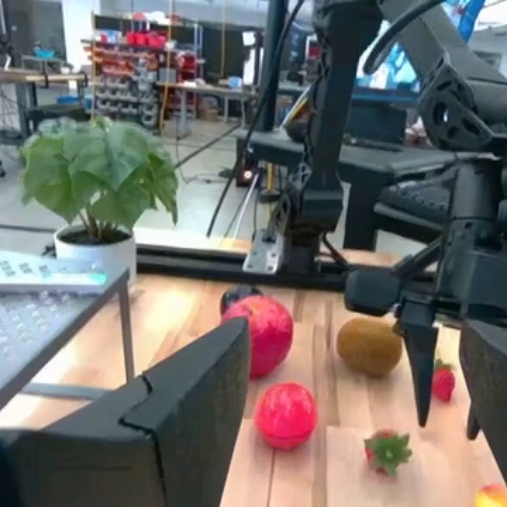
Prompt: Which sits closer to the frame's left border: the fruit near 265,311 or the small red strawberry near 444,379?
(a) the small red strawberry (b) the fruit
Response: (b)

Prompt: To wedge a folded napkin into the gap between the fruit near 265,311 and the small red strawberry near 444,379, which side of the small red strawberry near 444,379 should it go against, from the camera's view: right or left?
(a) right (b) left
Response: (b)

